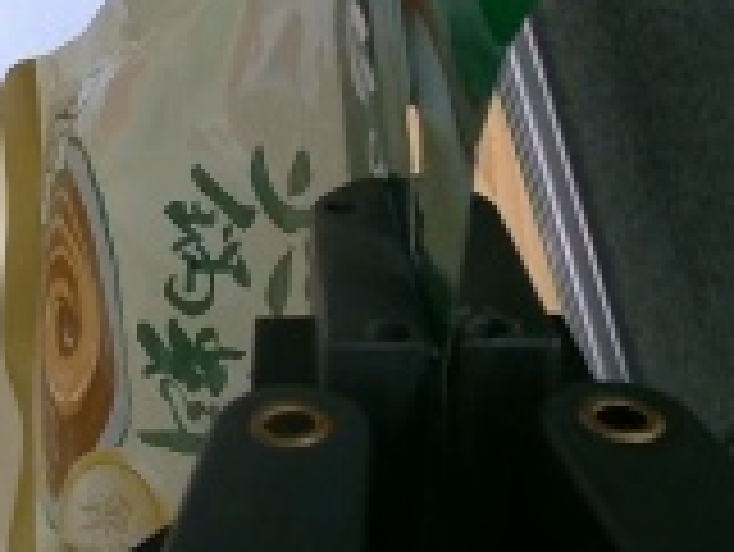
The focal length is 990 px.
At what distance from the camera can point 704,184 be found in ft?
4.945

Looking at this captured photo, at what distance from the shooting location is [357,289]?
0.288ft

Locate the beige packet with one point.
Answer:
(239,171)

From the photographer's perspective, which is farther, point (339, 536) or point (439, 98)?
point (439, 98)

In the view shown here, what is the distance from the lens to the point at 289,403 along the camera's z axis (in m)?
0.074

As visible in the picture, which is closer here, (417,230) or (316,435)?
(316,435)

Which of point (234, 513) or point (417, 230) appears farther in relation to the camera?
point (417, 230)

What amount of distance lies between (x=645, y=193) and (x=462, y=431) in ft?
4.652

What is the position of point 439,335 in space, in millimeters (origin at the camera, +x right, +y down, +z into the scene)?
(6, 5, 83)

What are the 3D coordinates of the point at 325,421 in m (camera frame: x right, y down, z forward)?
(-0.003, 0.010, 0.072)

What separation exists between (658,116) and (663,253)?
0.202 m

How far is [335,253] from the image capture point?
9.4 cm

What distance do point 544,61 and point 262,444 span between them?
52.82 inches

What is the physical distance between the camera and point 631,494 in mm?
65

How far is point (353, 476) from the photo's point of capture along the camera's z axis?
0.067 m

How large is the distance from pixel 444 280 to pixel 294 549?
0.107 feet

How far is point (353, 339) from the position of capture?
3.19 inches

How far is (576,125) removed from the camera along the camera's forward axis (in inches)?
54.15
